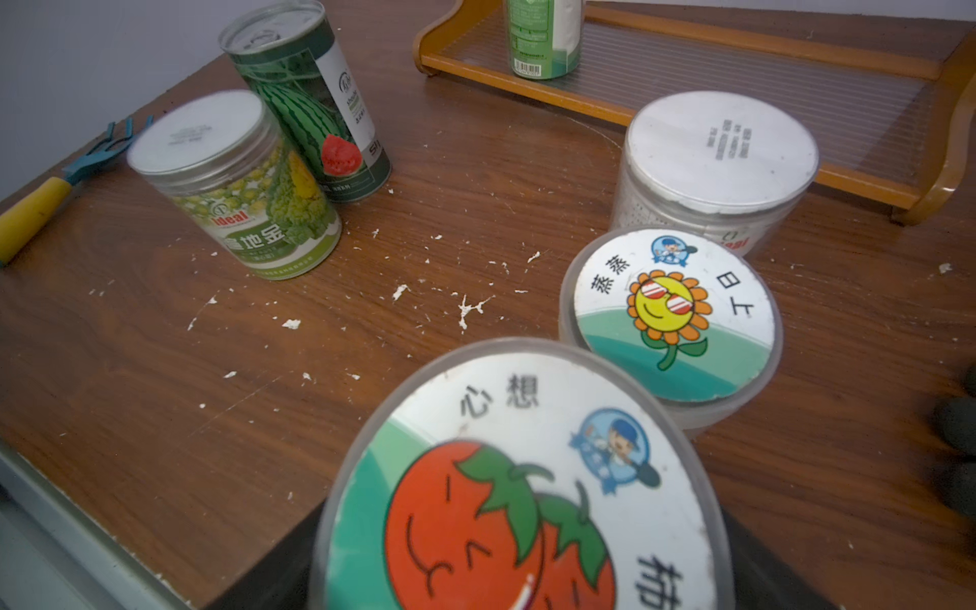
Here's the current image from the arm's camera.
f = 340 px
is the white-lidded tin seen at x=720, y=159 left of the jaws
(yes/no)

no

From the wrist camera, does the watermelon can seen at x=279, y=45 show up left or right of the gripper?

From what I can see, left.

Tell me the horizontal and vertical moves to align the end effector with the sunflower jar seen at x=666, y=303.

Translate 6.7 centimeters to the right and 2.5 centimeters up.

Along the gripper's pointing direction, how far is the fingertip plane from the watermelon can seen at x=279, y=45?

Something like 21.5 centimeters.

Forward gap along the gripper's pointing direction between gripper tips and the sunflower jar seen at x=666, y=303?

Around 6.6 centimeters forward.

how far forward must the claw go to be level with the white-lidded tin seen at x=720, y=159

That'd be 11.5 centimeters.

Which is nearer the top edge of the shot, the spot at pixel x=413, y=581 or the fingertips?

The fingertips are closer to the top edge than the spot at pixel x=413, y=581.

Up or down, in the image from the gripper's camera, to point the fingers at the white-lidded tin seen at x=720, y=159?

Move the hand up.

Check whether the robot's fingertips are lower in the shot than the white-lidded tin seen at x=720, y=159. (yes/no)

Yes.

